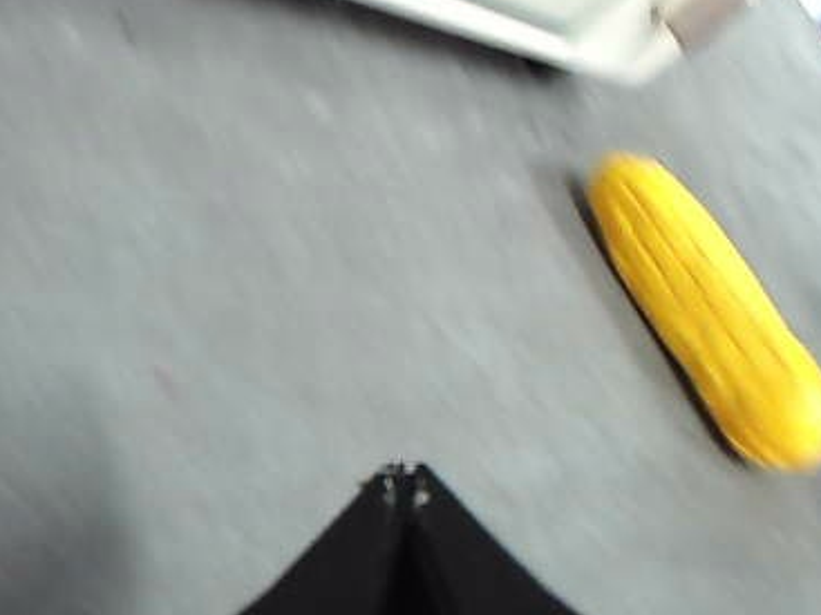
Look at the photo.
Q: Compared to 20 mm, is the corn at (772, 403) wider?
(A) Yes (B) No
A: (A)
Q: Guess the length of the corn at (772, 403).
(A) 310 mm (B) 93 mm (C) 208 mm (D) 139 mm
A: (D)
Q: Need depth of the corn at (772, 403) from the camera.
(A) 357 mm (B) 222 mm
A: (A)
